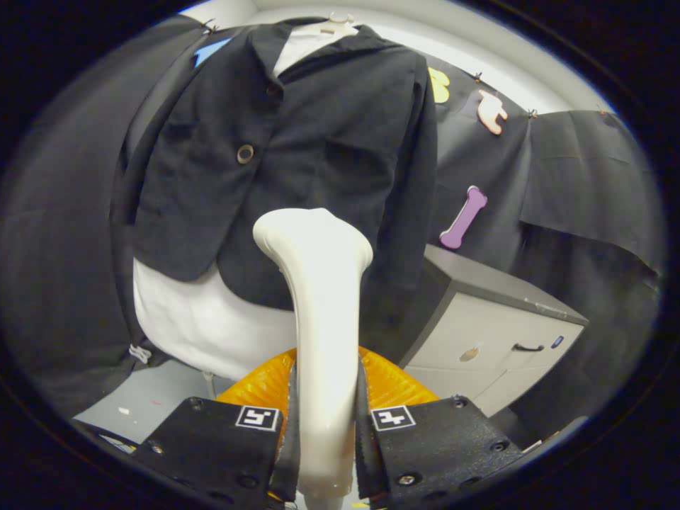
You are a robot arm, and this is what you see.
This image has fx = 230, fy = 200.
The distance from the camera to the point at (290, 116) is 9.2 in.
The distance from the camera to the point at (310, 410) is 3.2 in.
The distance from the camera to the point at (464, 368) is 11.5 in.
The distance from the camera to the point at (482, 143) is 28.0 in.
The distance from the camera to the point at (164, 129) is 7.9 in.
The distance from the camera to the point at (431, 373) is 11.6 in.
